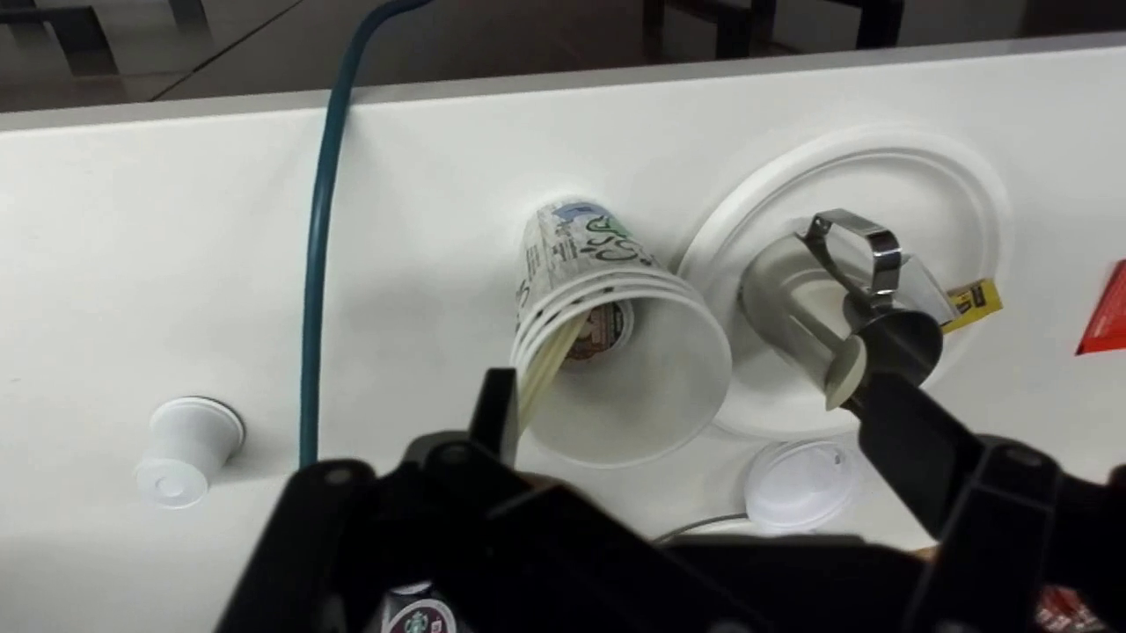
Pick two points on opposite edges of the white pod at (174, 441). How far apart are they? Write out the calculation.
True size ≈ 5.1 cm
Edge pixels: (150, 422), (217, 475)
Size in pixels = √((217 − 150)² + (475 − 422)²) = 85 px
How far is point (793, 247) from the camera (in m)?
0.383
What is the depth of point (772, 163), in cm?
34.7
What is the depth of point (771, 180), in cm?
34.7
